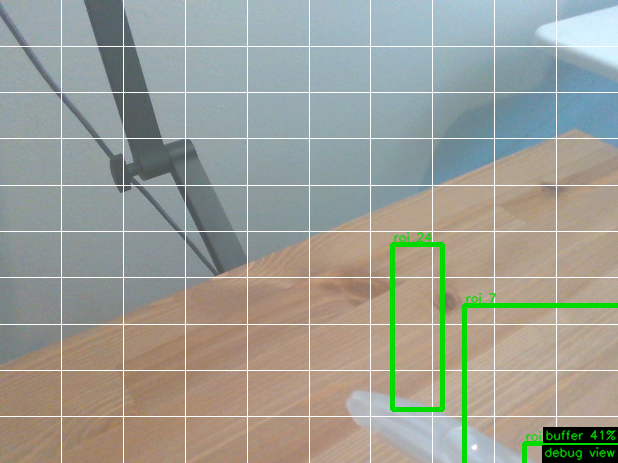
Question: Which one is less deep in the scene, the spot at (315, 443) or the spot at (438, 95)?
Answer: The spot at (315, 443).

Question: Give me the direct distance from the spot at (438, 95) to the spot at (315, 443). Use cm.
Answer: 84.6 cm.

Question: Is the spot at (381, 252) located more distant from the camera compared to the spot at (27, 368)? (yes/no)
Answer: Yes.

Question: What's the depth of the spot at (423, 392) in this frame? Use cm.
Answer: 36.8 cm.

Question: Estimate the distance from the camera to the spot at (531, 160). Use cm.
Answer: 60.0 cm.

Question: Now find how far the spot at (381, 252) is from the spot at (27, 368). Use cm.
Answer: 27.0 cm.

